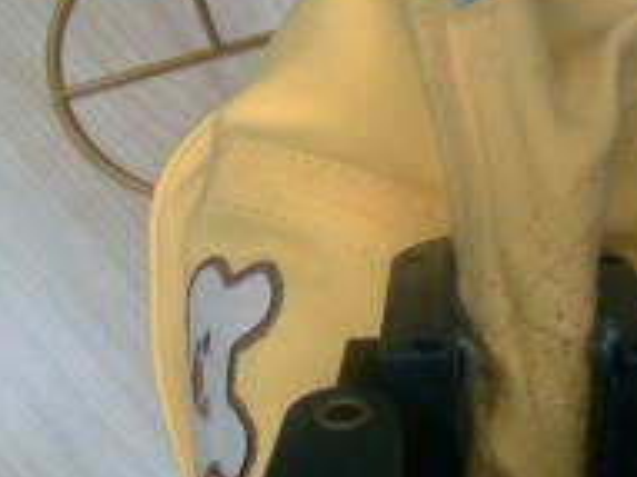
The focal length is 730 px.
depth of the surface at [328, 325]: 11.7 cm.
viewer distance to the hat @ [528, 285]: 8.5 cm.
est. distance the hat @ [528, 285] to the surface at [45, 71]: 34.1 cm.
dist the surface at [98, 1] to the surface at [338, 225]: 30.5 cm.
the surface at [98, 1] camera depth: 38.5 cm.
